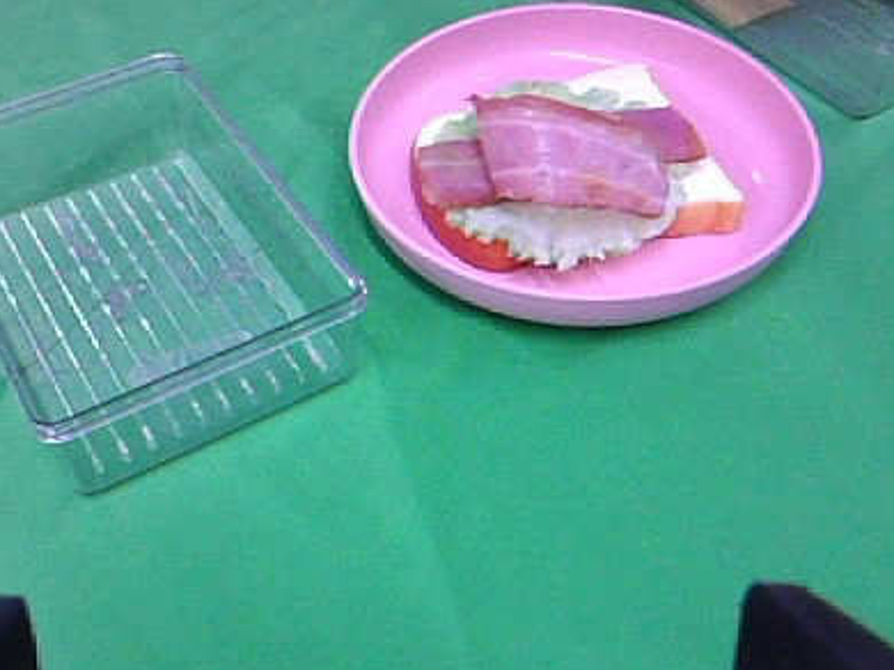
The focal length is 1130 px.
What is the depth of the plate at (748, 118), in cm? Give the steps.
True span ~ 20.7 cm
Opposite edges: (351, 164), (819, 164)
Span in the image = 819 - 351 = 468 px
Distance = focal length * true span / span in the image = 1130 * 20.7 / 468 = 50.0 cm
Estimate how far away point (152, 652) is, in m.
0.39
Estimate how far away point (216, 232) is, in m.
0.52
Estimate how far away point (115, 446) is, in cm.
42.9
